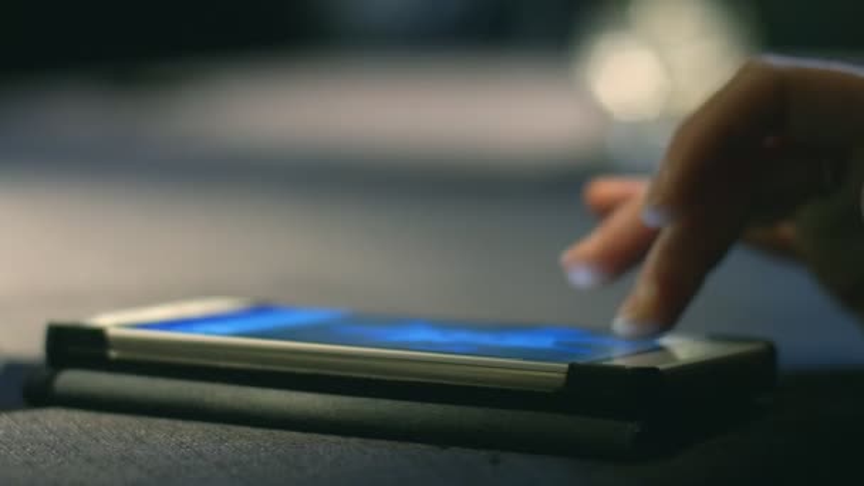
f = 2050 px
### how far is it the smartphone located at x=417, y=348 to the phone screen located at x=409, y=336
Roughly 1.1 in.

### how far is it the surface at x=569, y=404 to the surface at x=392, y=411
Roughly 1.4 in.

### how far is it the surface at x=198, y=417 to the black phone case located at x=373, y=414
Roughly 1.6 in.

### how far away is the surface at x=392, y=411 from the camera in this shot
Roughly 15.7 in.

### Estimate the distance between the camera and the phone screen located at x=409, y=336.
Roughly 17.2 in.

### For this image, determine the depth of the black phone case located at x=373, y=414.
Roughly 15.7 in.

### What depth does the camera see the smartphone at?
Roughly 16.0 in.

